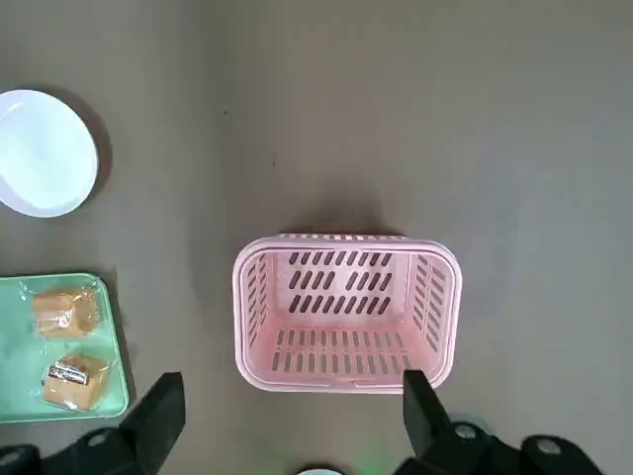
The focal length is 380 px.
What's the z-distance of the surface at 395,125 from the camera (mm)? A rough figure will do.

around 559 mm

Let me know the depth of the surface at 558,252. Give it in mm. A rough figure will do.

around 597 mm

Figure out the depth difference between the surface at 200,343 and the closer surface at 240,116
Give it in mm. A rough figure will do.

around 87 mm

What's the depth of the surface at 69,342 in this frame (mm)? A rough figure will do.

around 653 mm

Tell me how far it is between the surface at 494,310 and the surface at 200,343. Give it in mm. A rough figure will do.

around 492 mm

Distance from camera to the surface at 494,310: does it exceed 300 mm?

yes

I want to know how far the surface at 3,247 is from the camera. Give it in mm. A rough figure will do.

around 618 mm

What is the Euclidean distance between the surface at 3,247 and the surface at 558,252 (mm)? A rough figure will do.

around 889 mm

